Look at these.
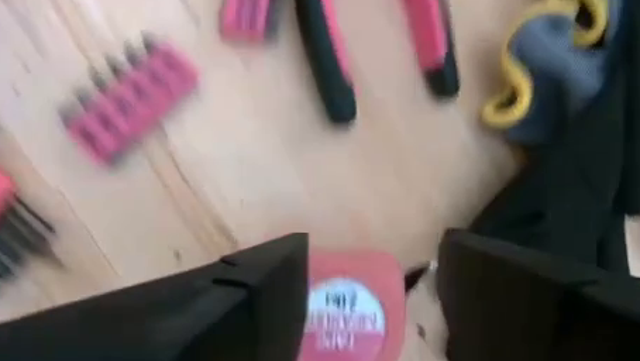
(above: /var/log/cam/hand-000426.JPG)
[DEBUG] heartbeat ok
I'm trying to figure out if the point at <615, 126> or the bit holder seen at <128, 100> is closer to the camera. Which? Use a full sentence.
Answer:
Comparing how far the point at <615, 126> and the bit holder seen at <128, 100> are from the camera, the nearer is the bit holder seen at <128, 100>.
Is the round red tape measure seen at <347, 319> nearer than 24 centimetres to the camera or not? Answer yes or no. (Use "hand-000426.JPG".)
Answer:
yes
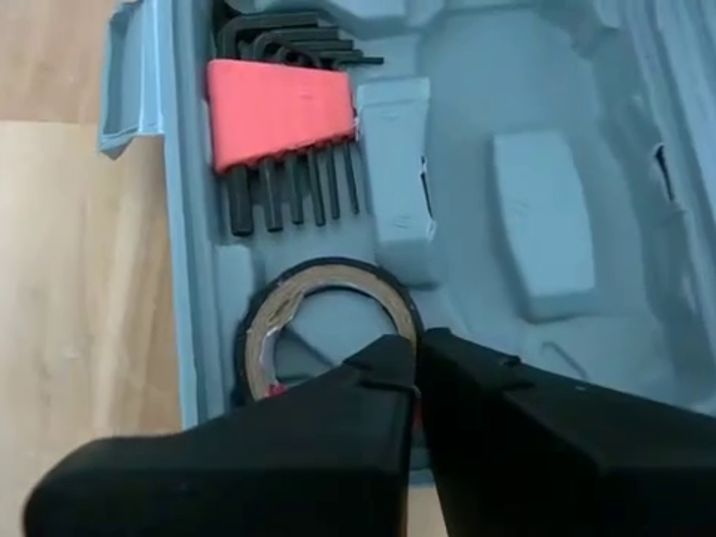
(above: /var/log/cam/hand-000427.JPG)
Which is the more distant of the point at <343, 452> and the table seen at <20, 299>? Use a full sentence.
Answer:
Seen from the camera, of the point at <343, 452> and the table seen at <20, 299> the further one is the table seen at <20, 299>.
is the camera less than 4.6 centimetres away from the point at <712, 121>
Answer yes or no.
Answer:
no
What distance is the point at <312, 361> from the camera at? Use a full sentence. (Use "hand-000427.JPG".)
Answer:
Seen from the camera, the point at <312, 361> lies at a depth of 10.8 centimetres.
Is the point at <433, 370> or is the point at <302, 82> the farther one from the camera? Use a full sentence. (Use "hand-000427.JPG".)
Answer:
Between the point at <433, 370> and the point at <302, 82>, the one lying at greater depth is the point at <302, 82>.
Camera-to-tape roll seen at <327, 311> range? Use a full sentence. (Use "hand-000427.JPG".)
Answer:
Seen from the camera, the tape roll seen at <327, 311> lies at a depth of 10.8 centimetres.
